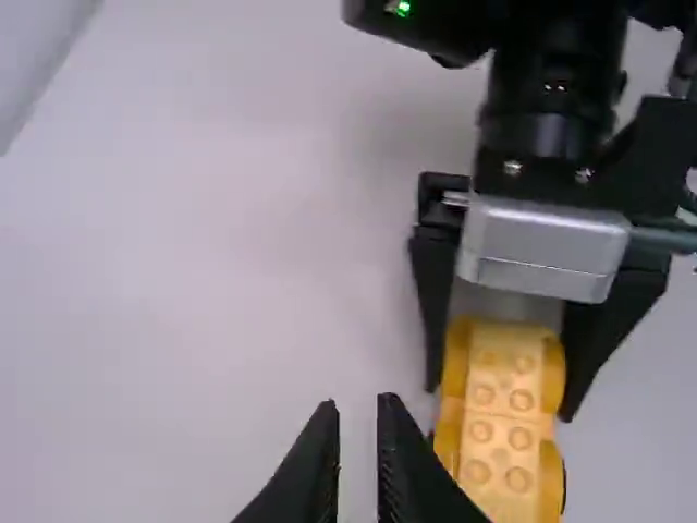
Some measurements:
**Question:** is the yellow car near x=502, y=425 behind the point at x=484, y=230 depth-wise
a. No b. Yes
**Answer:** b. Yes

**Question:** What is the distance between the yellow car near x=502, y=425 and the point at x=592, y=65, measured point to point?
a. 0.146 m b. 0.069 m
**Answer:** a. 0.146 m

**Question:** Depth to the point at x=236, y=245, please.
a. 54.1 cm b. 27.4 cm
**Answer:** b. 27.4 cm

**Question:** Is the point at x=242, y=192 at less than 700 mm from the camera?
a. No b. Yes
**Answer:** b. Yes

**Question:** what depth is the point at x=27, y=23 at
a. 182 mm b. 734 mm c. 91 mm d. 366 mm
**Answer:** d. 366 mm

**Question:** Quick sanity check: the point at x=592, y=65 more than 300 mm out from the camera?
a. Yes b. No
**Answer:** b. No

